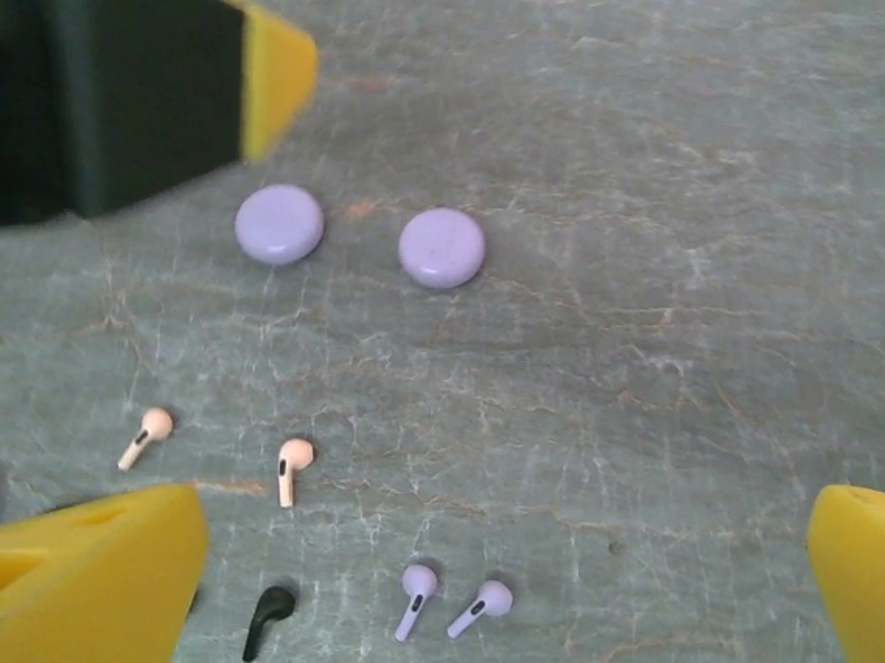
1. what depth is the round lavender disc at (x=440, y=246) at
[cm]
In camera coordinates, the round lavender disc at (x=440, y=246) has a depth of 34.4 centimetres.
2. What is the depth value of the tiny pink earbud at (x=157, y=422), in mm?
The camera sees the tiny pink earbud at (x=157, y=422) at a depth of 307 millimetres.
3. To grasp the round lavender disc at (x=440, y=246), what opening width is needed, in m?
The round lavender disc at (x=440, y=246) is roughly 0.048 metres across.
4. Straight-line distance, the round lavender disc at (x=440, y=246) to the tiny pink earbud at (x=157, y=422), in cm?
A string stretched from the round lavender disc at (x=440, y=246) to the tiny pink earbud at (x=157, y=422) would measure 17.2 centimetres.
